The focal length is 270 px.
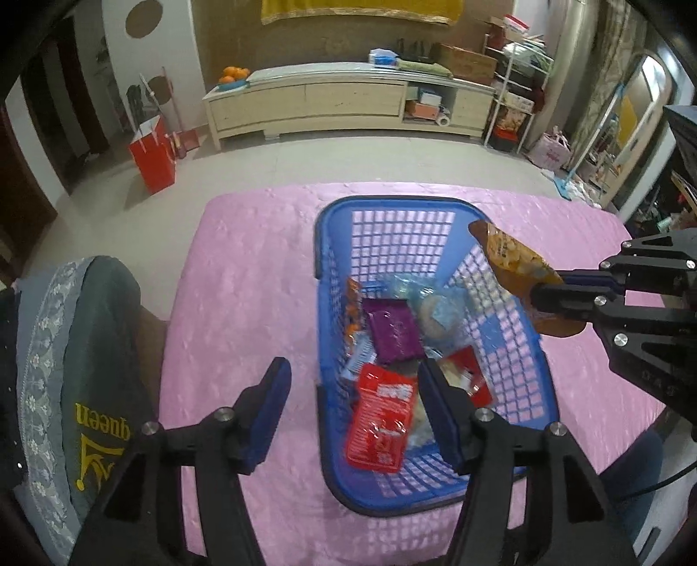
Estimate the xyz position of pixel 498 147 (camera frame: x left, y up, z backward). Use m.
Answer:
(-1.014, 1.001, -1.462)

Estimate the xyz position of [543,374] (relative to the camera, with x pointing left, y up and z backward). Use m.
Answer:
(-0.156, -0.068, -0.170)

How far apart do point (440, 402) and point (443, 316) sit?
20.4 cm

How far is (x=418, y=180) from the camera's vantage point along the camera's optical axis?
1.220 meters

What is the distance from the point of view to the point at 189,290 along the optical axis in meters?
0.346

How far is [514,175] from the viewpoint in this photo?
1.348 meters

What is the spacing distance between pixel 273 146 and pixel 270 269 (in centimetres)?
132.4

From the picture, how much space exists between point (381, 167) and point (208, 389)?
1280mm

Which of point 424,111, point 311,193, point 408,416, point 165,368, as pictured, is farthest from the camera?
point 424,111

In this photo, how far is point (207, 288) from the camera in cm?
34.9

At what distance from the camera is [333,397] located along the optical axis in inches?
6.47

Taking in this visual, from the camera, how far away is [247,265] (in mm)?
370

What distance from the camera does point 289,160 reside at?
4.167ft

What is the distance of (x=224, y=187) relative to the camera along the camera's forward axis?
3.802 feet

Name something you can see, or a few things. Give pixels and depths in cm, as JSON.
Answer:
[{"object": "red packet", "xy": [381, 412], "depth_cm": 21.2}, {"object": "orange snack bag", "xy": [510, 257], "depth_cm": 12.6}, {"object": "purple packet", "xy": [394, 333], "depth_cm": 26.6}, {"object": "long low cabinet", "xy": [349, 104], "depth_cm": 125.4}, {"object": "pink quilted table", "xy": [244, 278], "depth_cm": 35.8}, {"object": "red bag", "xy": [153, 159], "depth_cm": 100.1}]

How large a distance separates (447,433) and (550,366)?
34.6cm

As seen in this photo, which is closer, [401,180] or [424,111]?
[401,180]

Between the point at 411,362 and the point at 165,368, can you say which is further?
the point at 165,368
